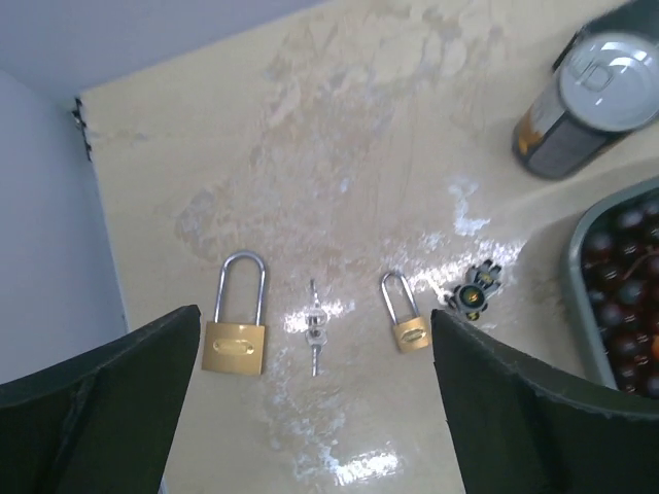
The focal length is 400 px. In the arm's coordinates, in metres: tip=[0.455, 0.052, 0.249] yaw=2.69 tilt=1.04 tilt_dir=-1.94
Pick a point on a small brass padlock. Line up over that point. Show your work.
Small brass padlock: at (234, 345)
Going straight down, the gripper lands at: (358, 324)
Gap right in the image ≈ -0.113 m
Gap up in the image ≈ -0.019 m
Image right, in the arm's axes = (cos(yaw), sin(yaw)) = (cos(2.69), sin(2.69)) = (-0.900, 0.436)
Image up, in the arm's axes = (-sin(yaw), cos(yaw)) = (-0.436, -0.900)
Move = gap right · image right + gap up · image up = -0.113 · (-0.900, 0.436) + (-0.019) · (-0.436, -0.900) = (0.110, -0.032) m
Goal = tip + move = (0.455, 0.052) + (0.110, -0.032) = (0.565, 0.020) m
Length of the move = √(0.110² + (-0.032)²) = 0.115 m
Lined up to begin with (within 0.02 m)? 0.115 ≥ 0.02, so no
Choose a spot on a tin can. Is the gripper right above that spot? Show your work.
Tin can: at (600, 97)
Going straight down, the gripper lands at: (358, 324)
Gap right in the image ≈ 0.180 m
Gap up in the image ≈ 0.155 m
Image right, in the arm's axes = (cos(yaw), sin(yaw)) = (cos(2.69), sin(2.69)) = (-0.900, 0.436)
Image up, in the arm's axes = (-sin(yaw), cos(yaw)) = (-0.436, -0.900)
Move = gap right · image right + gap up · image up = 0.180 · (-0.900, 0.436) + 0.155 · (-0.436, -0.900) = (-0.230, -0.061) m
Goal = tip + move = (0.455, 0.052) + (-0.230, -0.061) = (0.225, -0.009) m
Length of the move = √((-0.230)² + (-0.061)²) = 0.238 m
Lined up (within 0.02 m)? 0.238 ≥ 0.02, so no
